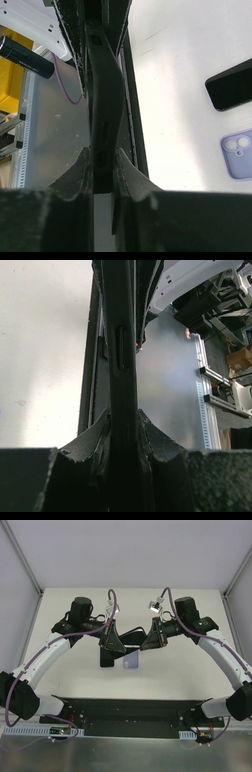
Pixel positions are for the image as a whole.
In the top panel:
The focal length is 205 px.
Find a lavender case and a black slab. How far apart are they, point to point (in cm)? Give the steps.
Lavender case: at (248, 152), depth: about 31.3 cm
Black slab: at (240, 86), depth: about 34.1 cm
Gap in the image plane: about 10.7 cm
Depth gap = 34.1 - 31.3 = 2.8 cm
Straight-line distance = sqrt(gap in the image plane^2 + depth gap^2) = sqrt(10.7^2 + 2.8^2) = 11.1 cm
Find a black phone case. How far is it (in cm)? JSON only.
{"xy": [105, 94], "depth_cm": 8.6}
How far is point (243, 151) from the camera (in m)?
0.317
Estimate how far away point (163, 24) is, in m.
0.499
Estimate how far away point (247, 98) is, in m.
0.331
